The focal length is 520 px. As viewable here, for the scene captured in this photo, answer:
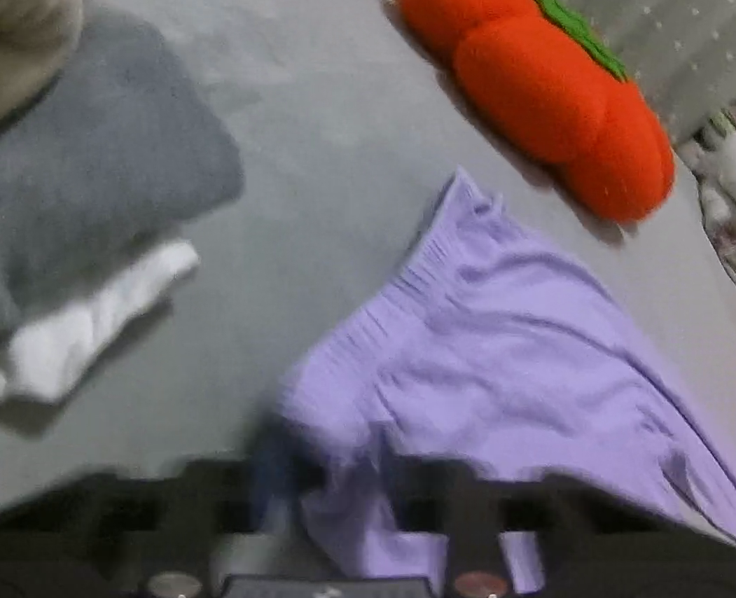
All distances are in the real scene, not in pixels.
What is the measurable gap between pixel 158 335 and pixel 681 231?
84.2 centimetres

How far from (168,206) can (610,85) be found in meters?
0.474

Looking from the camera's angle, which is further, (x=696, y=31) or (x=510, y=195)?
(x=696, y=31)

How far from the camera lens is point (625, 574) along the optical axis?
0.197ft

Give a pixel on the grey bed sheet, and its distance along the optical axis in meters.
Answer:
(304, 47), 0.330 meters

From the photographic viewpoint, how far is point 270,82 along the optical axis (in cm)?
28.1

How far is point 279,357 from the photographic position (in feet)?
0.615

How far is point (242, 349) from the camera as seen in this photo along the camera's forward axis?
181 millimetres

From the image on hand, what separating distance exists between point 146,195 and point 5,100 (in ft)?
0.158

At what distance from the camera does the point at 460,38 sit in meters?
0.415

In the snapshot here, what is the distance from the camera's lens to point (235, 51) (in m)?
0.280

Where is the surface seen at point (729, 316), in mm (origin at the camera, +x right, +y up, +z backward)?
(579, -25, -687)

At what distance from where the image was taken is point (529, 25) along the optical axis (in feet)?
1.356

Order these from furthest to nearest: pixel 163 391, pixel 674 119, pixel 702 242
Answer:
pixel 674 119 → pixel 702 242 → pixel 163 391

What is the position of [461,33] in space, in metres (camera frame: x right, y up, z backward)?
(0.086, 0.233, -0.412)

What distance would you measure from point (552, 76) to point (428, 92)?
0.351ft

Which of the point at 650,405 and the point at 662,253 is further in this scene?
the point at 662,253

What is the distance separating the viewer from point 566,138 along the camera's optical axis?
40.2 cm
